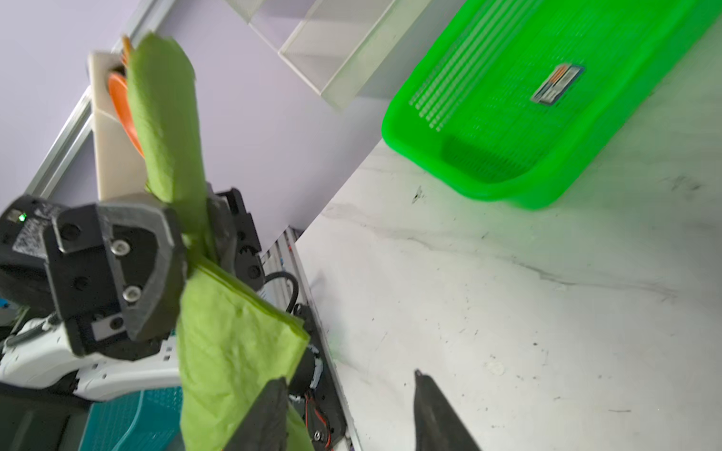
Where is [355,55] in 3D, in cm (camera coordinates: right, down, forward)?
(-0.9, -20.9, 41.1)

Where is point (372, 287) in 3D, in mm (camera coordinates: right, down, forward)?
(16, 83, 472)

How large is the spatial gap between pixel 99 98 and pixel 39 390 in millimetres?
408

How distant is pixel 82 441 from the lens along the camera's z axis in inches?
25.90

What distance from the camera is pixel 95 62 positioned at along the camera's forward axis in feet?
0.503

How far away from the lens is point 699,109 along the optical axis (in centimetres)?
29.8

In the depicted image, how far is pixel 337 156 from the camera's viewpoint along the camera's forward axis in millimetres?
660

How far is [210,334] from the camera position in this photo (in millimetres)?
112

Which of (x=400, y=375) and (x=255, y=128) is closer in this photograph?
(x=400, y=375)

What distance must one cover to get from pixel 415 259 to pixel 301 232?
1.164ft

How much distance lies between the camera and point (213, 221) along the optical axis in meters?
0.122

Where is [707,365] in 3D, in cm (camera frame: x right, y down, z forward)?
(23.7, 8.9, 23.6)

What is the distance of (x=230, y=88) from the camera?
519 millimetres

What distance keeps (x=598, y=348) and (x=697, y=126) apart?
8.10 inches

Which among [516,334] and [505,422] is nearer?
[505,422]

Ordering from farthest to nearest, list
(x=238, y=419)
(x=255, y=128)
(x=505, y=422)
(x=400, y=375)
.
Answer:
(x=255, y=128) → (x=400, y=375) → (x=505, y=422) → (x=238, y=419)

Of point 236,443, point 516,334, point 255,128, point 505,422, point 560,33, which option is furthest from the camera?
point 255,128

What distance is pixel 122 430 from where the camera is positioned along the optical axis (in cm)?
69.4

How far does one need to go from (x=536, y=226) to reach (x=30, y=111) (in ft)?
2.259

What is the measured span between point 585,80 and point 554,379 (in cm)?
31.1

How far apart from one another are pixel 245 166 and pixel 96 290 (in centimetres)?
47.6

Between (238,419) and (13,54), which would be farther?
(13,54)

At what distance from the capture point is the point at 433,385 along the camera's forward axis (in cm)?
8.8
